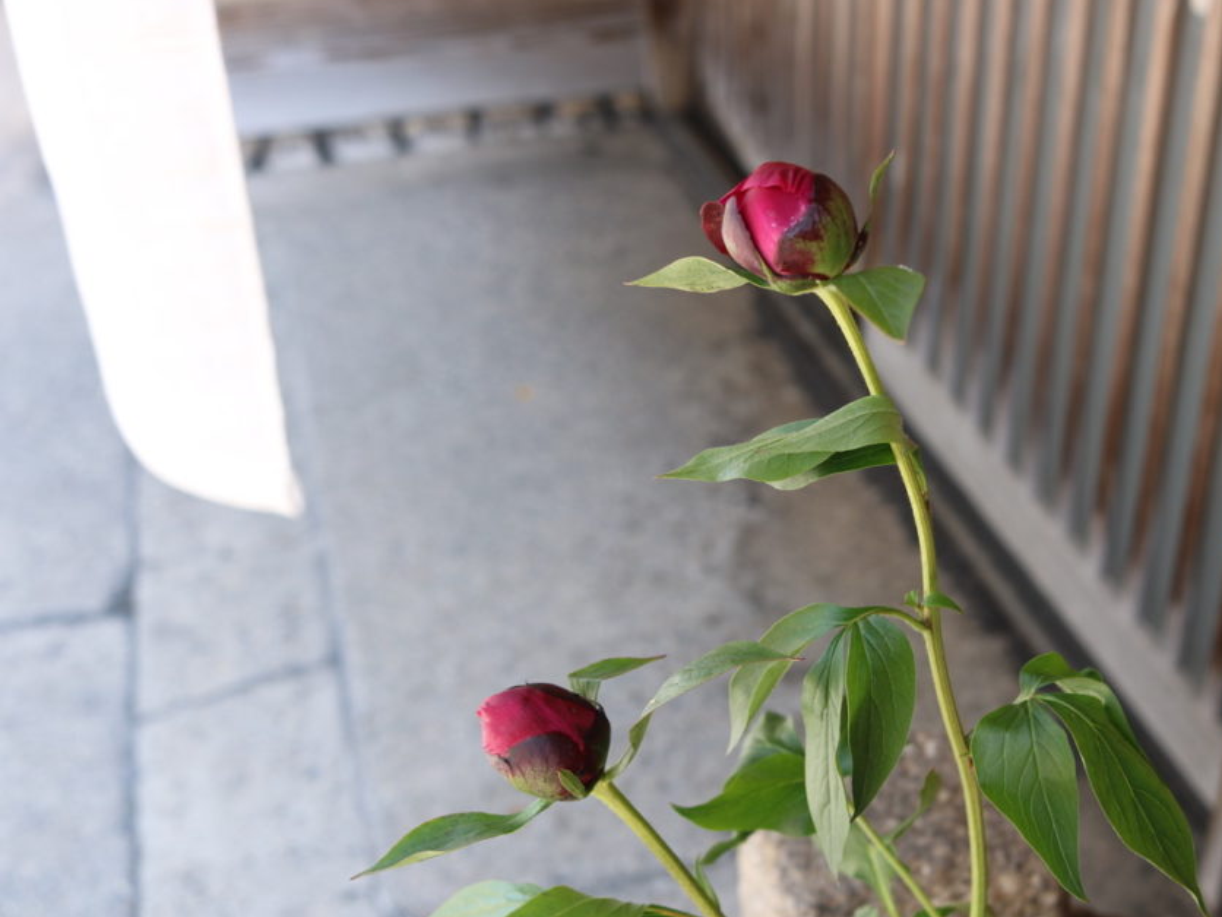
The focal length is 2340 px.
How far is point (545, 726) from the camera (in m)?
0.65
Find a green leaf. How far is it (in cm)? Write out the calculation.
Location: (825, 748)
Edges: (830, 868), (833, 638)
Size in the image = sqrt((833 - 830)^2 + (868 - 638)^2) = 230 px
Actual size ≈ 6.5 cm
Depth = focal length * actual size / size in the image = 2340 * 6.5 / 230 = 66.1 cm
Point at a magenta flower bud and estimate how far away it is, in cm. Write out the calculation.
Location: (785, 224)
Edges: (702, 212), (861, 236)
Size in the image = sqrt((861 - 702)^2 + (236 - 212)^2) = 161 px
Actual size ≈ 4.3 cm
Depth = focal length * actual size / size in the image = 2340 * 4.3 / 161 = 62.5 cm
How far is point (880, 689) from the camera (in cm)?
65.7
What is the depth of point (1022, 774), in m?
0.64
